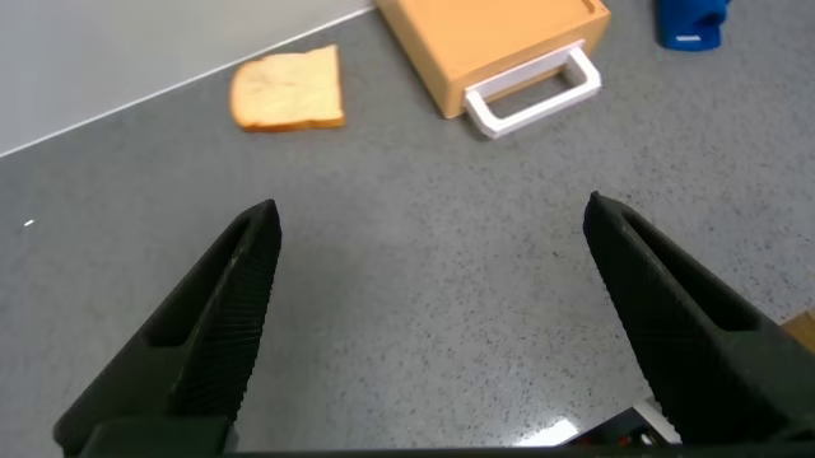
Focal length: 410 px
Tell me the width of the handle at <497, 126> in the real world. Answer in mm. Maybe 63 mm.
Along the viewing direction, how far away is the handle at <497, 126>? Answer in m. The camera is 0.436 m from the handle at <497, 126>.
